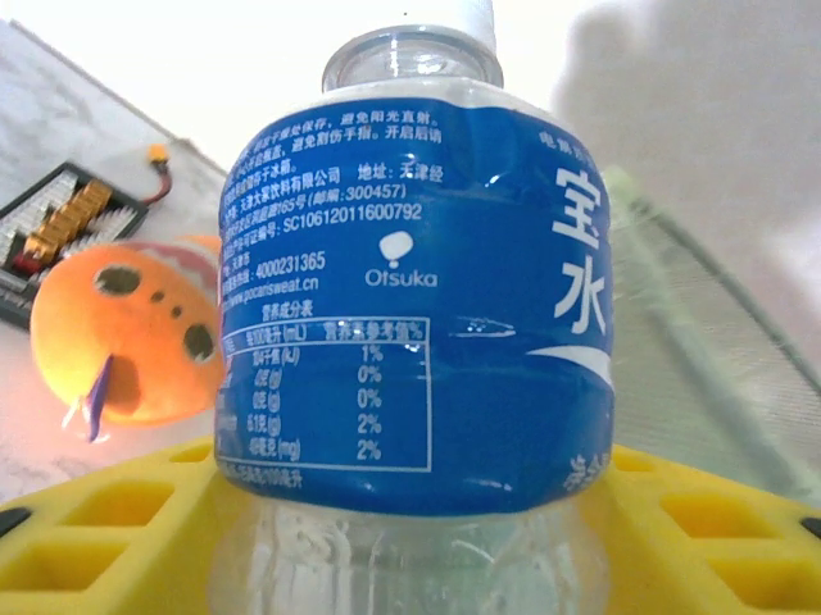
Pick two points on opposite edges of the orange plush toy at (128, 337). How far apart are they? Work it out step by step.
Real size ≈ 10.6 cm
Endpoints: (121, 242), (136, 425)
Size in the image = √((136 − 121)² + (425 − 242)²) = 184 px
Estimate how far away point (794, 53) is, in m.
0.399
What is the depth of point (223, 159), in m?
0.528
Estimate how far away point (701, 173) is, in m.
0.469
